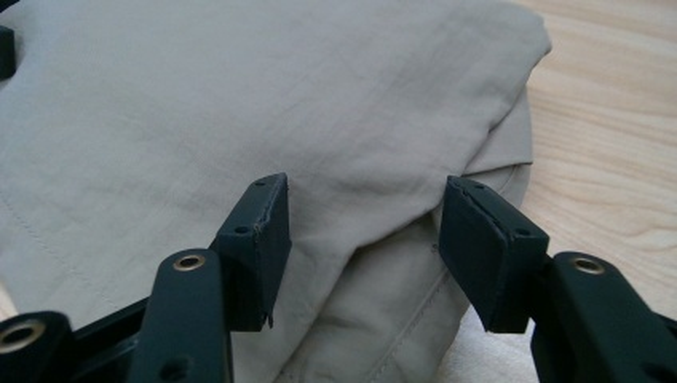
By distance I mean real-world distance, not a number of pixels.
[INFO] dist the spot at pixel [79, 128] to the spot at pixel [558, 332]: 18 cm
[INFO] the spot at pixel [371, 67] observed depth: 13 cm
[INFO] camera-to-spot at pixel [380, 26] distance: 14 cm
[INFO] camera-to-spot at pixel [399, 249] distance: 10 cm
